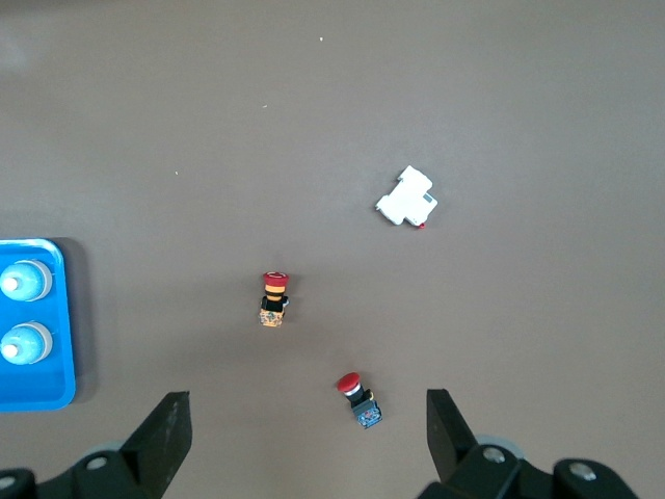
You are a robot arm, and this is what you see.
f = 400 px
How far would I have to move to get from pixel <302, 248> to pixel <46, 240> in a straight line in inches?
about 14.9 in
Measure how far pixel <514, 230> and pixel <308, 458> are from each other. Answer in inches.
about 19.0 in
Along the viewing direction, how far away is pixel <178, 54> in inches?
about 23.4 in
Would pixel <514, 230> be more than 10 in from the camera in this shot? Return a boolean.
true
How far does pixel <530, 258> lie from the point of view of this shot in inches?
about 23.9 in
